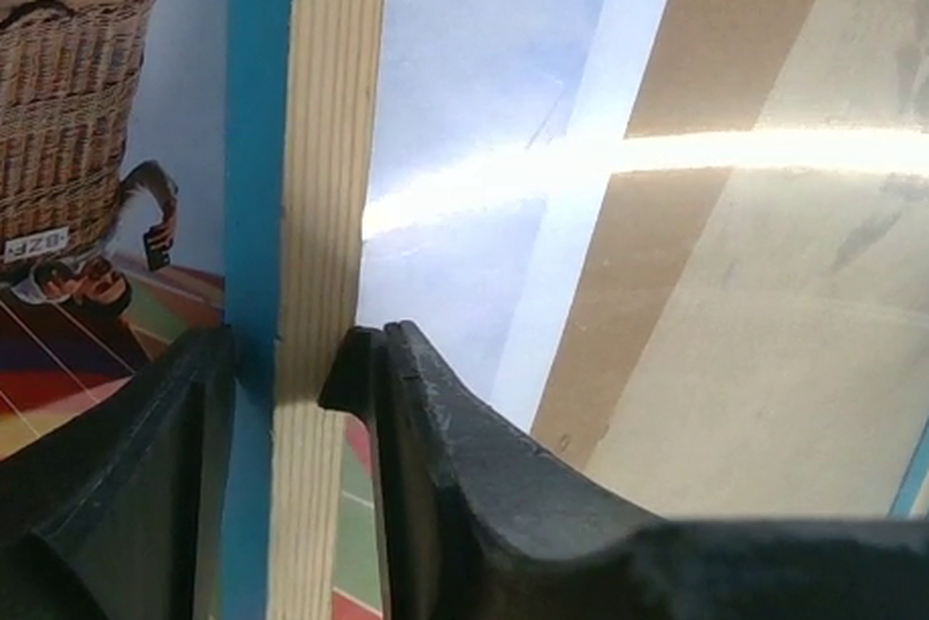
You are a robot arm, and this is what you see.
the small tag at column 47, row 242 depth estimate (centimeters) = 13.1
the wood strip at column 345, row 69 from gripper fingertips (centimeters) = 4.7
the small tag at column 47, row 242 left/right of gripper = left
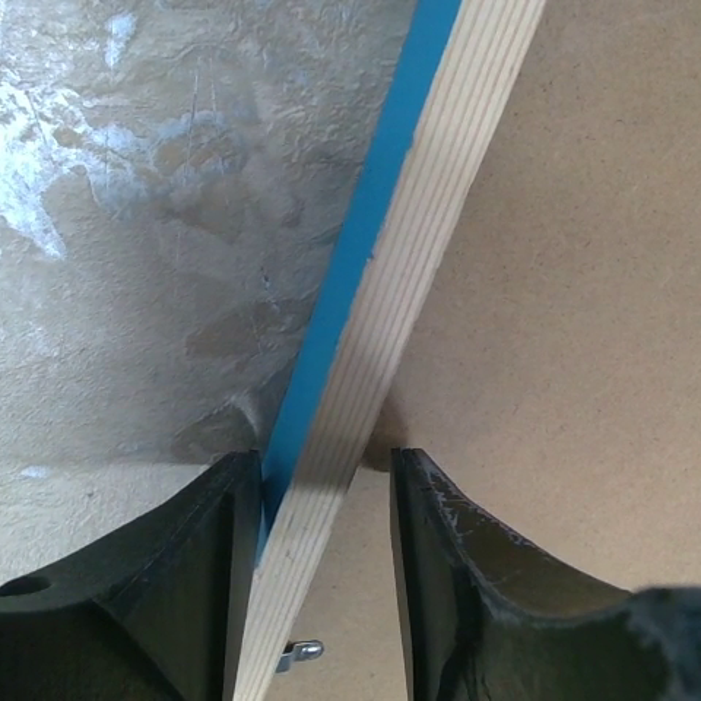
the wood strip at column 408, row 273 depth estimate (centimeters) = 12.3
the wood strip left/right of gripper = right
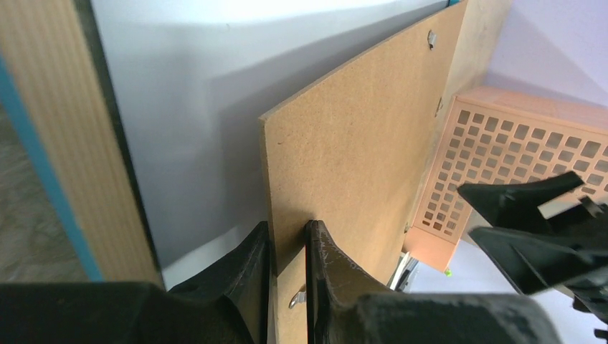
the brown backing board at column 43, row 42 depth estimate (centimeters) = 7.2
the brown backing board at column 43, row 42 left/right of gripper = left
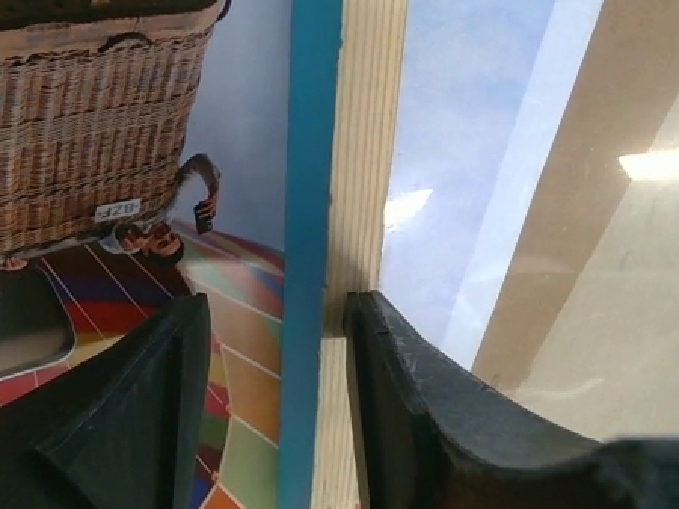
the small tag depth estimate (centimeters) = 13.4
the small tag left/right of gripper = left
